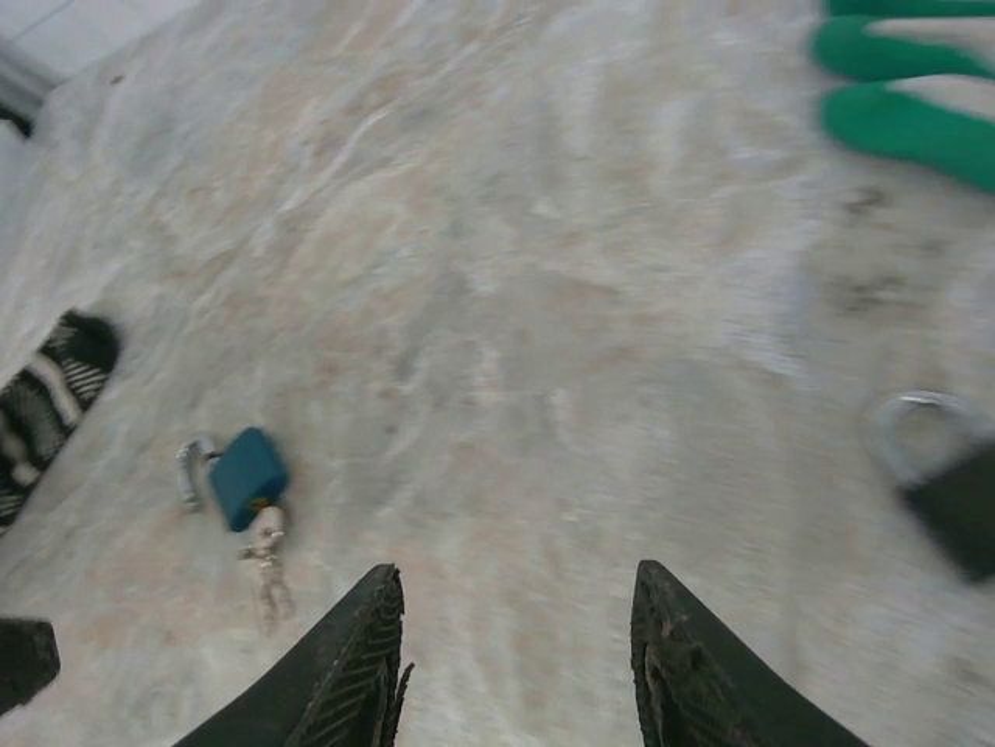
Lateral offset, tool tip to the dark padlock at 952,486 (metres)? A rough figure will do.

Right: 0.11 metres

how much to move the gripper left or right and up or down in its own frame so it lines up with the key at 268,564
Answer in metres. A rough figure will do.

Left: 0.11 metres, down: 0.12 metres

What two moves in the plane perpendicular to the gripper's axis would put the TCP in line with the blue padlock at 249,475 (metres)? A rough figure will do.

Left: 0.12 metres, down: 0.09 metres

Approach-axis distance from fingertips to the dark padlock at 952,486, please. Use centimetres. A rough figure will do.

6 centimetres

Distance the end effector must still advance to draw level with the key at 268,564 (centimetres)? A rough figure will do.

14 centimetres

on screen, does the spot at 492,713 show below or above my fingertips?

Below

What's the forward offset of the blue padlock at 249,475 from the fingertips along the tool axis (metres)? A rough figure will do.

0.16 metres

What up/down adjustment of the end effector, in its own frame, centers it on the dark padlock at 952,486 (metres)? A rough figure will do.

Down: 0.02 metres

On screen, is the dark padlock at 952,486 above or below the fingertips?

Above

